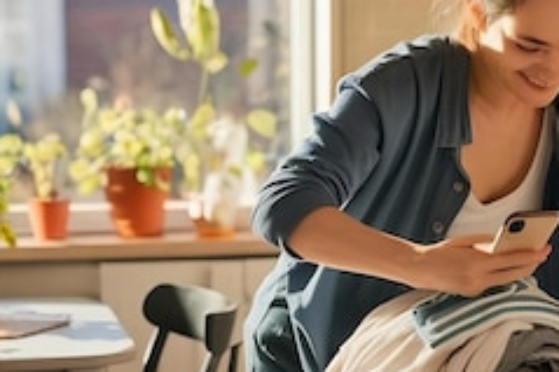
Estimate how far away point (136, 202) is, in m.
3.984
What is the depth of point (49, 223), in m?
3.910
